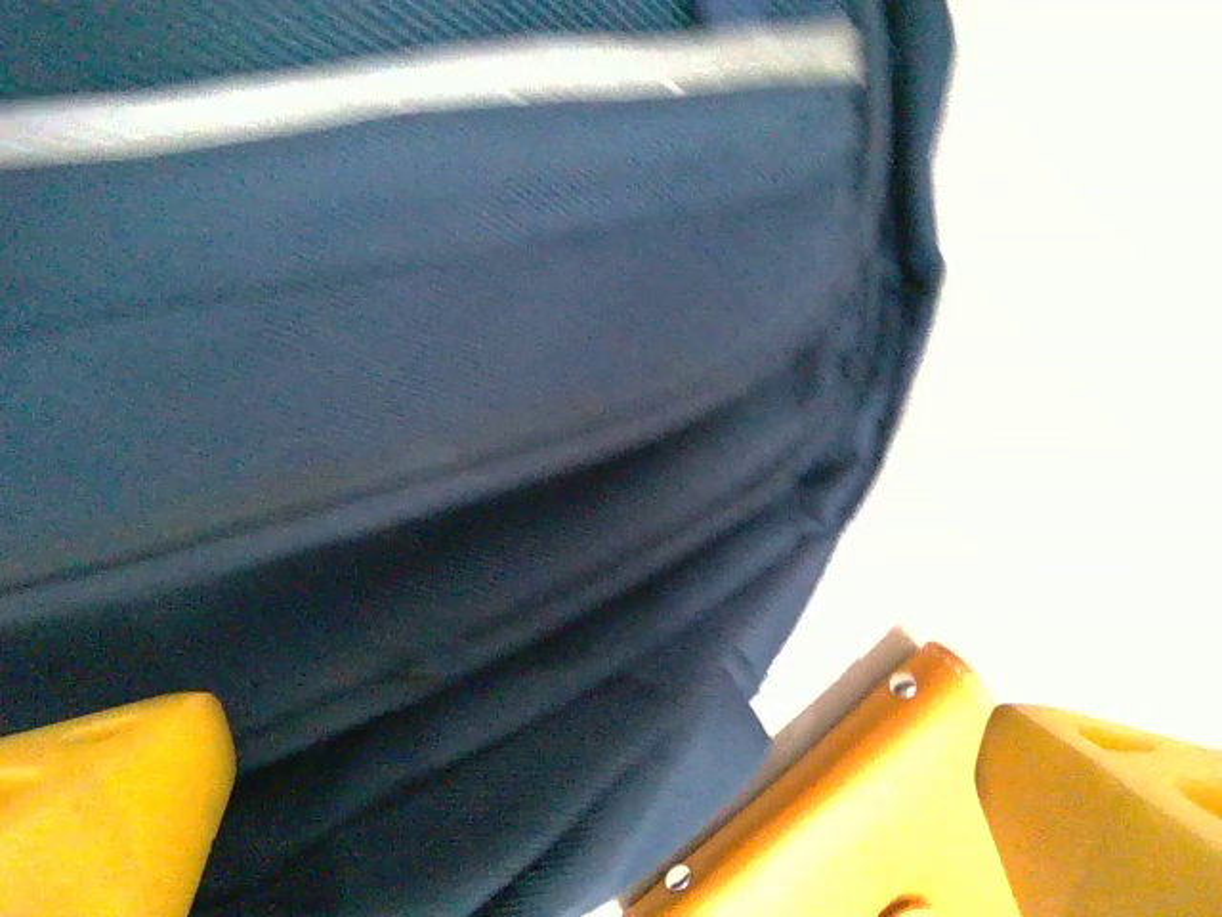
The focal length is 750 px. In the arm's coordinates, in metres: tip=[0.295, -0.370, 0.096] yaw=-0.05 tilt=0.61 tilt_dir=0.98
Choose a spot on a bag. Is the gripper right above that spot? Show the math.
Bag: at (461, 348)
Going straight down, the gripper lands at: (501, 650)
Gap right in the picture ≈ -0.013 m
Gap up in the picture ≈ 0.057 m
Picture right, in the arm's axes = (cos(yaw), sin(yaw)) = (cos(-0.05), sin(-0.05)) = (0.999, -0.050)
Picture up, in the arm's axes = (-sin(yaw), cos(yaw)) = (0.050, 0.999)
Move = gap right × picture right + gap up × picture up = -0.013 × (0.999, -0.050) + 0.057 × (0.050, 0.999) = (-0.010, 0.058) m
New position = tip + move = (0.295, -0.370) + (-0.010, 0.058) = (0.285, -0.312) m
Distance to move = √((-0.010)² + 0.058²) = 0.059 m
Lined up (within 0.02 m)? 0.059 ≥ 0.02, so no
